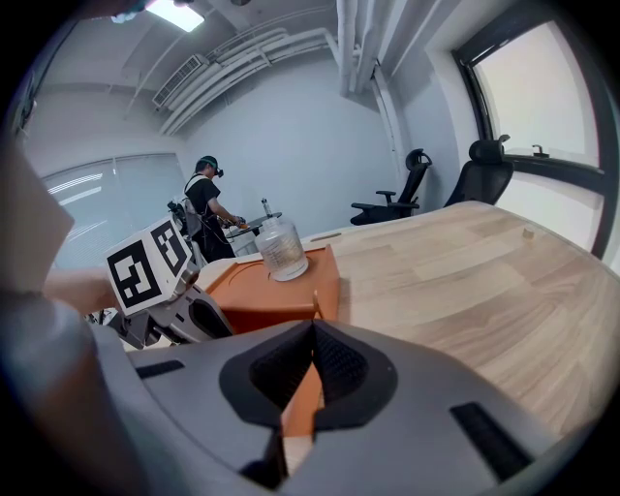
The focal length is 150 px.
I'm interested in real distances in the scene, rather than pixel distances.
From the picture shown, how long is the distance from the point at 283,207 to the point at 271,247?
2.007 metres

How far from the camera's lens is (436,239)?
29.9 cm

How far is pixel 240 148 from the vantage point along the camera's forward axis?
175.7cm

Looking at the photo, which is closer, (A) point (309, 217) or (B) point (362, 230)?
(B) point (362, 230)

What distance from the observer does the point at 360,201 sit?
6.170 ft

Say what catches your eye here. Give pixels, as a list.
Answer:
- person (205, 208)

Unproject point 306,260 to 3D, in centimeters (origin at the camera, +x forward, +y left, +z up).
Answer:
(24.2, 0.9, -2.1)

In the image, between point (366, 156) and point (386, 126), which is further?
point (366, 156)

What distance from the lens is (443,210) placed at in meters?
0.427

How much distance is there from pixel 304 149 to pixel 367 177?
89.6 cm

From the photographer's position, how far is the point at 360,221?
1.443 meters

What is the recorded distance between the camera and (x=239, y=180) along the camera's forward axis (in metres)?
1.969

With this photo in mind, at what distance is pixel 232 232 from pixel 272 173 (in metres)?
0.974

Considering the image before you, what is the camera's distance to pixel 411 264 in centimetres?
26.1

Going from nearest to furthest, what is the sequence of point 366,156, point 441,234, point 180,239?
point 180,239
point 441,234
point 366,156

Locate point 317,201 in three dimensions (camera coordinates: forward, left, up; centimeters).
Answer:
(198.4, -7.0, 63.4)

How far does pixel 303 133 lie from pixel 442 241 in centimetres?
200.4

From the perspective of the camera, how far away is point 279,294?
7.83 inches
